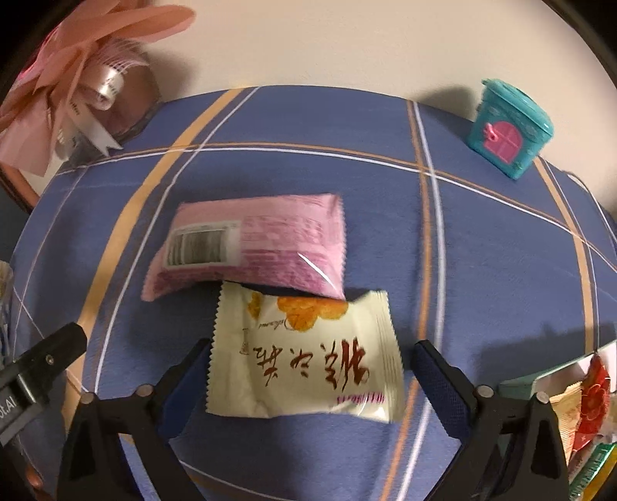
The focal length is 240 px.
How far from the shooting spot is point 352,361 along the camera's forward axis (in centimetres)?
9.6

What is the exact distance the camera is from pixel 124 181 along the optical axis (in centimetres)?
17.3

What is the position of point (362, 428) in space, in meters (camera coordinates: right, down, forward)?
(0.024, 0.076, 0.095)

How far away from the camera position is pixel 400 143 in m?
0.17

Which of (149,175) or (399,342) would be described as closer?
(399,342)

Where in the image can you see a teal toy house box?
(509, 131)

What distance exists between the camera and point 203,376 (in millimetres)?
90

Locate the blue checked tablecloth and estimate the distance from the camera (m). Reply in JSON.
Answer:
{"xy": [482, 251], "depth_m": 0.131}

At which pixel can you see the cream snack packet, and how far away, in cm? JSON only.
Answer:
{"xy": [305, 355], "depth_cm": 9.7}

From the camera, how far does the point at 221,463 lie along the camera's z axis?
86mm

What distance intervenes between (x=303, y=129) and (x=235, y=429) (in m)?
0.23

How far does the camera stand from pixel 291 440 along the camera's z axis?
0.09 metres

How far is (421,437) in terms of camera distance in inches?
3.55

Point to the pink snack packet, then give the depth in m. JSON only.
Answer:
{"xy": [251, 251], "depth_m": 0.097}

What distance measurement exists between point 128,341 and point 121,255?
0.223 ft

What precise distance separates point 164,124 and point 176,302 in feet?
0.83

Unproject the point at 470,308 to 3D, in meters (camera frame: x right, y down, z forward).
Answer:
(0.092, 0.022, 0.116)

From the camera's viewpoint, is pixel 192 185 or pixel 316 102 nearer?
pixel 192 185

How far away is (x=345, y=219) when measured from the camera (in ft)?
0.46

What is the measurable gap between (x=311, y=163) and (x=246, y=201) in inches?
3.00

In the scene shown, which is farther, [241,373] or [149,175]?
[149,175]
